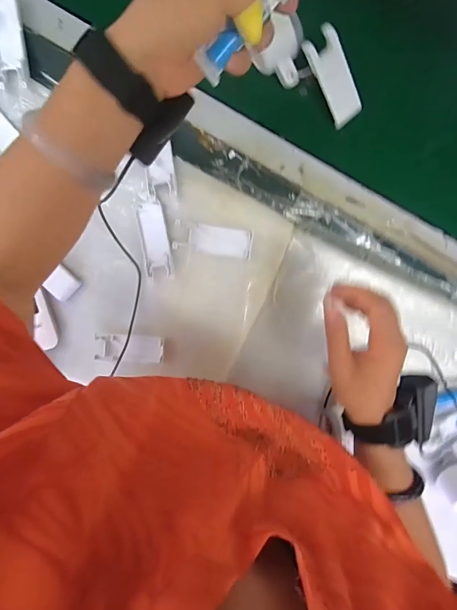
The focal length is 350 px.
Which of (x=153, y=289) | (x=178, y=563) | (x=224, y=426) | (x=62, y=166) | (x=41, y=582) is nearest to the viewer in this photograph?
(x=41, y=582)

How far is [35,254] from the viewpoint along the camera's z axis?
0.284m

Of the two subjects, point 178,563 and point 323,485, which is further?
point 323,485

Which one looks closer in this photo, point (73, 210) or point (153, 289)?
point (73, 210)

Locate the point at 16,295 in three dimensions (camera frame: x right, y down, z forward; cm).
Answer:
(-17.3, -0.8, 28.5)

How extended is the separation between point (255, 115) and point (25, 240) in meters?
0.356

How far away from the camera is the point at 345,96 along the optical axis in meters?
0.447

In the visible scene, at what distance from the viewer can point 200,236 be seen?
479 millimetres

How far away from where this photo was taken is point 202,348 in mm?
499

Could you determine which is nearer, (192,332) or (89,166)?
(89,166)

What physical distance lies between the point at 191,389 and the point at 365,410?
16.1 cm

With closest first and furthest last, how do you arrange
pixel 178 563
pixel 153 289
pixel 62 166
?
pixel 178 563
pixel 62 166
pixel 153 289

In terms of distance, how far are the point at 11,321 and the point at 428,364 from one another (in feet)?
1.710

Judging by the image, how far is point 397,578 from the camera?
230 mm

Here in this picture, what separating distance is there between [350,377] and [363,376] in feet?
0.038

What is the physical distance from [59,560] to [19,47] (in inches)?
22.45

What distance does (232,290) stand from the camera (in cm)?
49.4

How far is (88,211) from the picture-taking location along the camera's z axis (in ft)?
0.964

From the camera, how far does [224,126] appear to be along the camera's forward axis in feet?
1.582

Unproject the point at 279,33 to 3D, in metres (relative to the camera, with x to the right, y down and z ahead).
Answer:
(0.061, -0.325, 0.420)

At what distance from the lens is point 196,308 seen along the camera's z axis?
49.4 centimetres

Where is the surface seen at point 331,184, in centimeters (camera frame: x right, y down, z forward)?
(14.2, -16.6, 48.3)

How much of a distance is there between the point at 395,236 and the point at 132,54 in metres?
0.405
